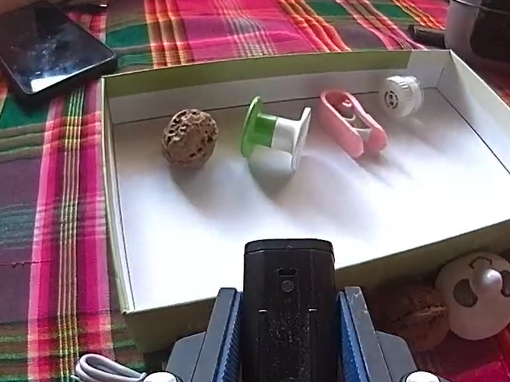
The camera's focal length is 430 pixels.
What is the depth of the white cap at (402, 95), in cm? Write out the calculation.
Real size: about 2.8 cm
Edges: (402, 75), (402, 118)
Apparent size = 118 - 75 = 43 px
Depth = focal length * real size / apparent size = 430 * 2.8 / 43 = 28.0 cm
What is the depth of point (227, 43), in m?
0.32
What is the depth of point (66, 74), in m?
0.26
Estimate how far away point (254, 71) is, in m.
0.25
